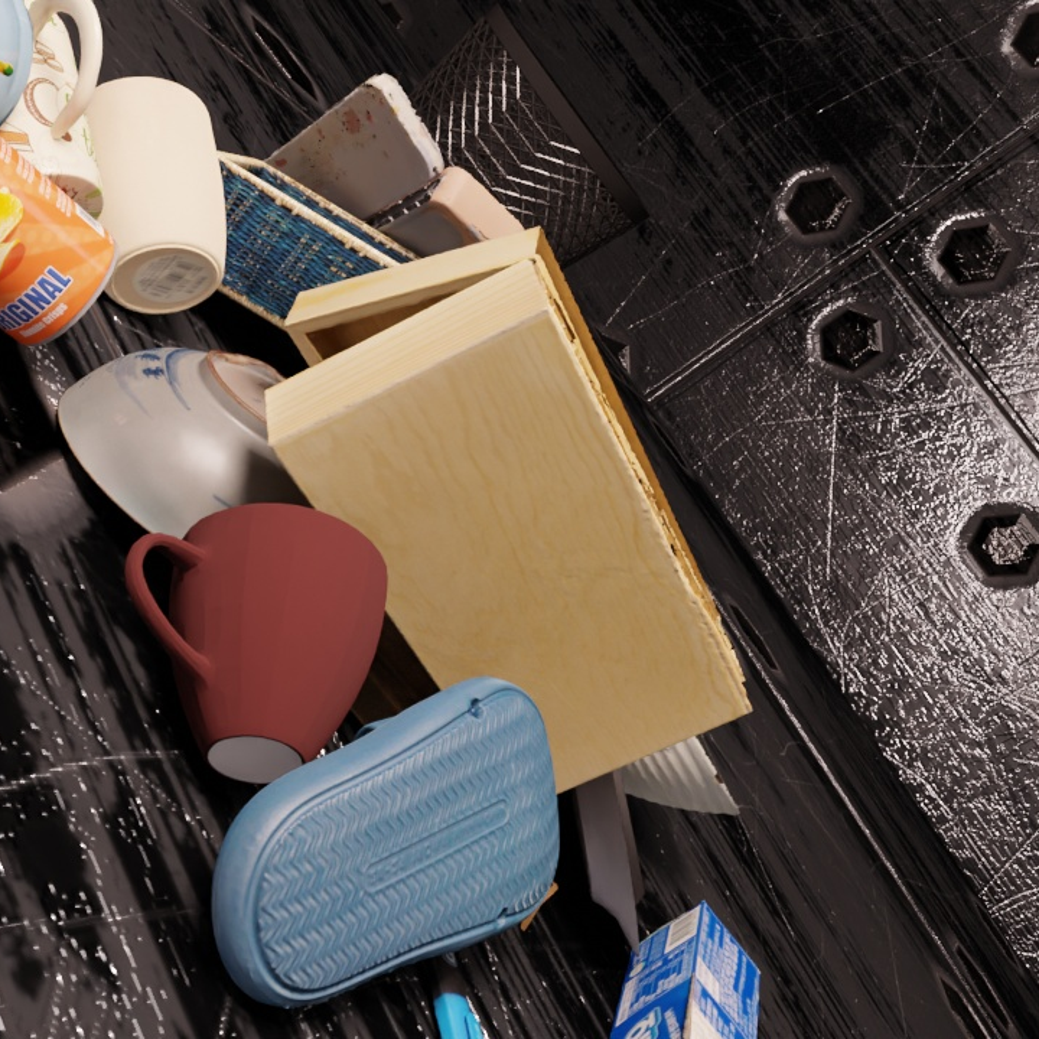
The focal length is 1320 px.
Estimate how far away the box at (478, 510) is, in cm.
61.1
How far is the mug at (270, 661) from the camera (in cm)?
50.7
